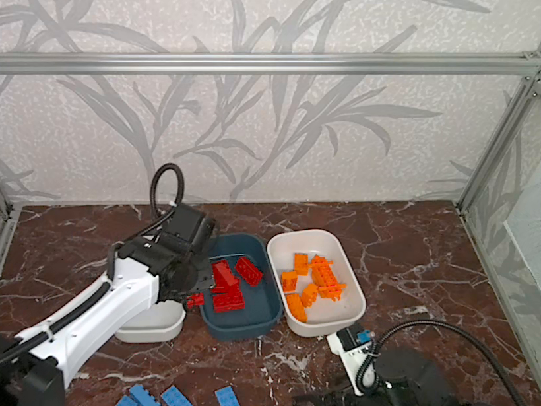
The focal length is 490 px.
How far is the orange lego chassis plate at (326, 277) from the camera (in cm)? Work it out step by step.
True size: about 11.2 cm
Edge pixels: (313, 254), (338, 300)
Size in the image = sqrt((338 - 313)^2 + (300 - 254)^2) = 52 px
Depth = focal length * true size / size in the image = 490 * 11.2 / 52 = 105.5 cm
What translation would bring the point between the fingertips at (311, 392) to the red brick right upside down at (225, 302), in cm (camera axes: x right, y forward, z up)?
-12.9, 26.4, 11.1
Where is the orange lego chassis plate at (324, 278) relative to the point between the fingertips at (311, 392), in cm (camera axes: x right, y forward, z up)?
8.4, 27.9, 16.0
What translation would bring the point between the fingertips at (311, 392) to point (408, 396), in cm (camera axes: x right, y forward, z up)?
7.7, -18.6, 5.1
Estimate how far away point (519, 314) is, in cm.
107.7
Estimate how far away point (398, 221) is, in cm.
120.4
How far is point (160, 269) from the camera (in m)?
0.605
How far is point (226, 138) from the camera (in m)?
1.128
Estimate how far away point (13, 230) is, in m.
1.194
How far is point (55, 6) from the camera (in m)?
0.895
